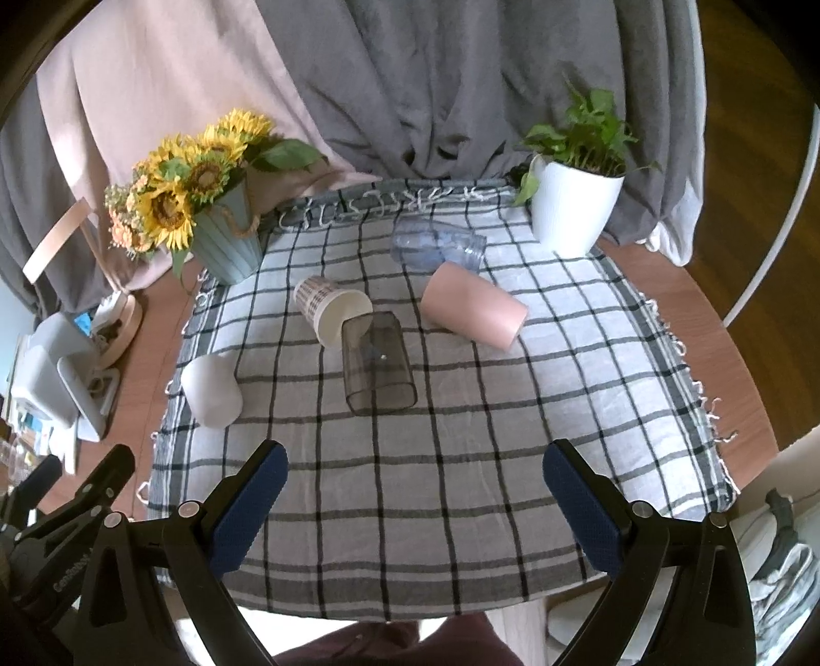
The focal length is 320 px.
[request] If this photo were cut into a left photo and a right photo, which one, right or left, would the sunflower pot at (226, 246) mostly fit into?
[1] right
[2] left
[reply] 2
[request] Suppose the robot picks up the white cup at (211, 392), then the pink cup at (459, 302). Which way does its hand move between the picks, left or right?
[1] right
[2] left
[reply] 1
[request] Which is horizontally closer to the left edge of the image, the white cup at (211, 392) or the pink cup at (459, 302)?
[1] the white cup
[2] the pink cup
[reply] 1
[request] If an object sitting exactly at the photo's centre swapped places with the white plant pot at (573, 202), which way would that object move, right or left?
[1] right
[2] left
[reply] 1
